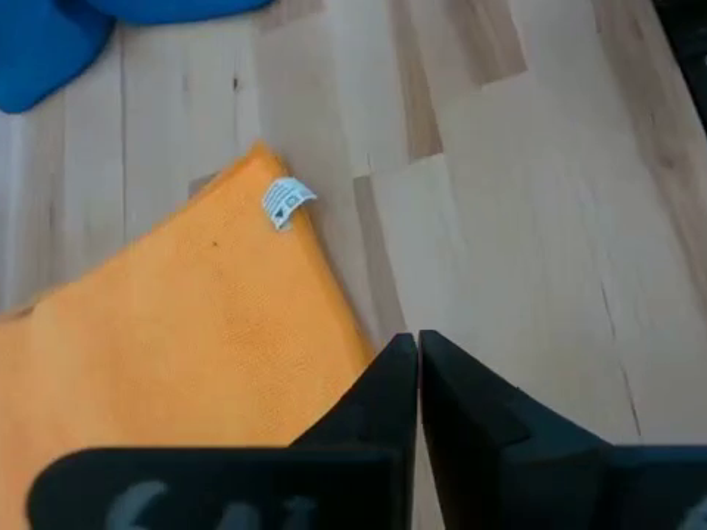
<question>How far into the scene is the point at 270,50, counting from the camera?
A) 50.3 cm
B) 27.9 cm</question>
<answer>B</answer>
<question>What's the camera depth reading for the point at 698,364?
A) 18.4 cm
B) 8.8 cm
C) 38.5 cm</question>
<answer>A</answer>
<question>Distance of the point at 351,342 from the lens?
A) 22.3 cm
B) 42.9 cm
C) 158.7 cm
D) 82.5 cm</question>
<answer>A</answer>
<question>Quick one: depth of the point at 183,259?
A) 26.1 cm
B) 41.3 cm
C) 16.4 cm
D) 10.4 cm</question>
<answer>A</answer>
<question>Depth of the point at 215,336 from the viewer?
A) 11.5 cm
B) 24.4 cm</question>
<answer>B</answer>
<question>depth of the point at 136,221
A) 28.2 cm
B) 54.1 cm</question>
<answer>A</answer>
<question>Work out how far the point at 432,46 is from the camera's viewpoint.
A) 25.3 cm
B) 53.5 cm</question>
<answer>A</answer>
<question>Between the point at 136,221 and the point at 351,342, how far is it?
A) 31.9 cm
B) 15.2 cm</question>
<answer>B</answer>
